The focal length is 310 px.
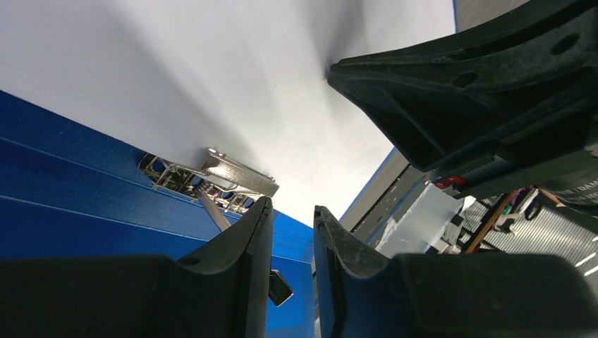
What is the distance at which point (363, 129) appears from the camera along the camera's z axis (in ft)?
0.808

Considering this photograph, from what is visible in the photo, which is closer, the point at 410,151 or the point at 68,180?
the point at 68,180

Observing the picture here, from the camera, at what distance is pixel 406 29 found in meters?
0.219

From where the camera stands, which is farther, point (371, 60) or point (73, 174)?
point (371, 60)

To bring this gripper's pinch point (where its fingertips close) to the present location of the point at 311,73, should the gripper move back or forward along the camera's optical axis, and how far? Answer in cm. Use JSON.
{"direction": "forward", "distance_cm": 2.3}

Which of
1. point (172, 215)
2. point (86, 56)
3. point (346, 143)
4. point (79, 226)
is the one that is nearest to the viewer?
point (86, 56)

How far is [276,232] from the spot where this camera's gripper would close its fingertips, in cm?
9.2

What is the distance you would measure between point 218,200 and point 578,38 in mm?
162

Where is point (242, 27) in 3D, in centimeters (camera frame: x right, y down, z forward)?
(-2.4, -6.1, 13.0)

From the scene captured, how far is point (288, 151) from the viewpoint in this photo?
0.194m

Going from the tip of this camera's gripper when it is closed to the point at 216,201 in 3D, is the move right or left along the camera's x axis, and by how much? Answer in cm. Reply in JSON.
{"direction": "left", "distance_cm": 4.2}

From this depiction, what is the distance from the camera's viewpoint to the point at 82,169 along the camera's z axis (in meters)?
0.115

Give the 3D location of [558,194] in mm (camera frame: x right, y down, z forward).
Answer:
(119, 11, 138)

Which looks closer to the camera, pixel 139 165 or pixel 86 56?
pixel 86 56

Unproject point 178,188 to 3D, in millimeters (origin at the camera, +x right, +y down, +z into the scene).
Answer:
(-58, 9, 147)

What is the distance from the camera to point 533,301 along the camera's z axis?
0.103ft

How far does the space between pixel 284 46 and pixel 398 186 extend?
0.929ft

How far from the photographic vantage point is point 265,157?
0.181 meters

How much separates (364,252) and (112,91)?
101 mm

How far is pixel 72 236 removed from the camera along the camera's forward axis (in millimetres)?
123

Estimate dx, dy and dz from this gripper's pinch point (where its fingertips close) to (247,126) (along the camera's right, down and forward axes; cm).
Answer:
(-2.4, -4.1, 0.9)

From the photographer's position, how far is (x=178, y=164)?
13.9 centimetres

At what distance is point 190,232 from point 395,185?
27.2 cm

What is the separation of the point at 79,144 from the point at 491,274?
12.8cm

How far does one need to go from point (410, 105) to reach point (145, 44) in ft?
0.404

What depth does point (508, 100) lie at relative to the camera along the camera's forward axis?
0.118 meters

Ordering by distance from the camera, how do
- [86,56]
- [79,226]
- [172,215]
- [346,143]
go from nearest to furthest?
[86,56] → [79,226] → [172,215] → [346,143]
